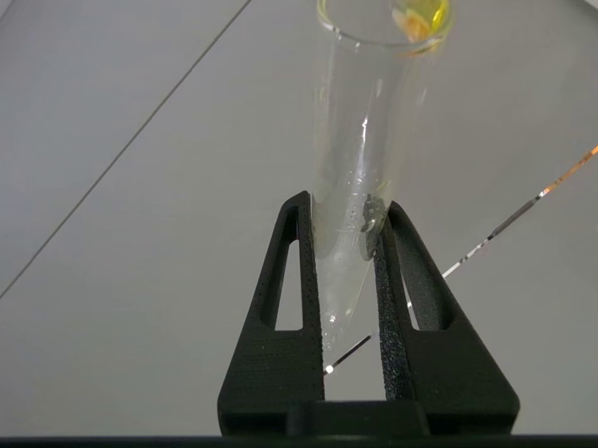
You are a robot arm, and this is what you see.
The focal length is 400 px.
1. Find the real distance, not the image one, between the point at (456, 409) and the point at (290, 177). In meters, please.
0.414
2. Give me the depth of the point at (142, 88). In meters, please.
0.541
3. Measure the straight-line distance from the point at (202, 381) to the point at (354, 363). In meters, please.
0.198
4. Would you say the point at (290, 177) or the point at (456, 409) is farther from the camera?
point at (290, 177)
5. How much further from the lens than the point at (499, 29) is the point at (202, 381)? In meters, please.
0.116
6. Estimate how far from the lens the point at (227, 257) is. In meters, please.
0.500
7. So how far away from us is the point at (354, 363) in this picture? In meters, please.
0.435
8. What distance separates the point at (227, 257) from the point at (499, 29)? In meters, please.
0.386
